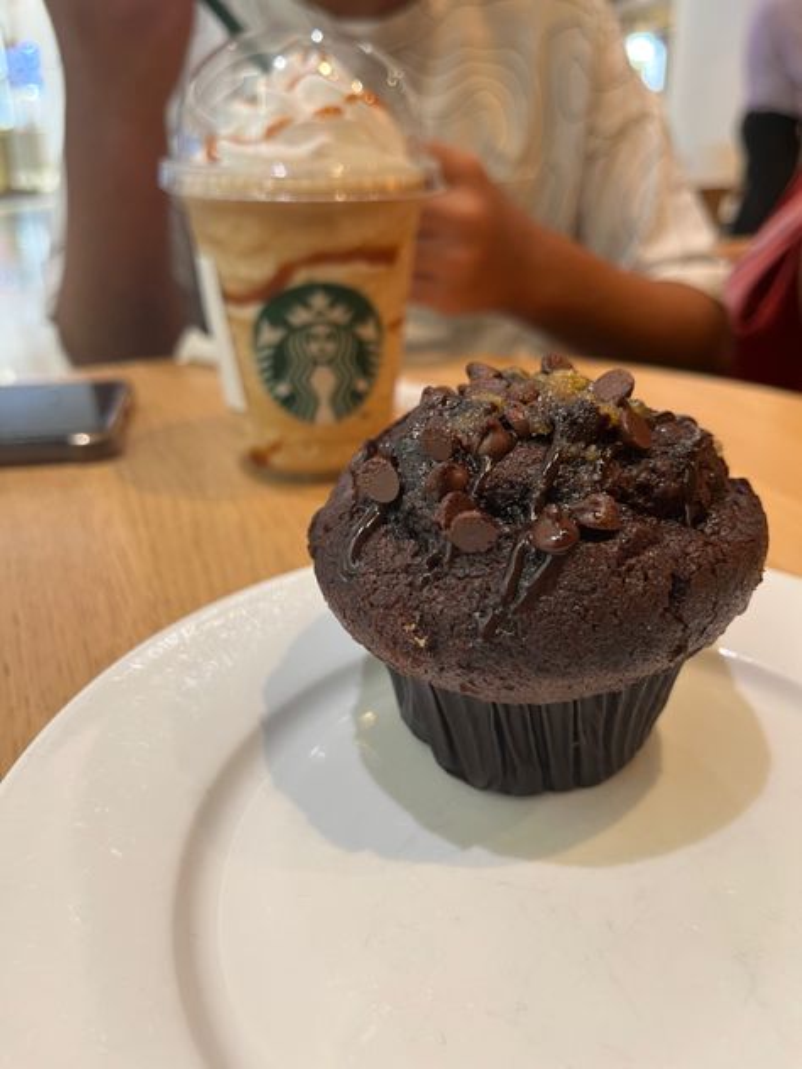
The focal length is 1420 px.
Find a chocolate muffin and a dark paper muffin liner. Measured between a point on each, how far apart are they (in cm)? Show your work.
Chocolate muffin: at (537, 567), depth: about 32.7 cm
Dark paper muffin liner: at (533, 734), depth: about 34.9 cm
Gap in the image plane: about 4.2 cm
Depth gap = 34.9 - 32.7 = 2.2 cm
Distance = sqrt(gap in the image plane^2 + depth gap^2) = sqrt(4.2^2 + 2.2^2) = 4.7 cm
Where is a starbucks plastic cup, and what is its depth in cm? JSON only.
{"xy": [303, 234], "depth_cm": 46.1}
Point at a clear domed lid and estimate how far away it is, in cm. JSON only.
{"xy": [296, 124], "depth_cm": 46.1}
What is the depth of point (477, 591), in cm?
33.0
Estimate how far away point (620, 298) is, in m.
0.682
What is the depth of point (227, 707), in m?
0.361
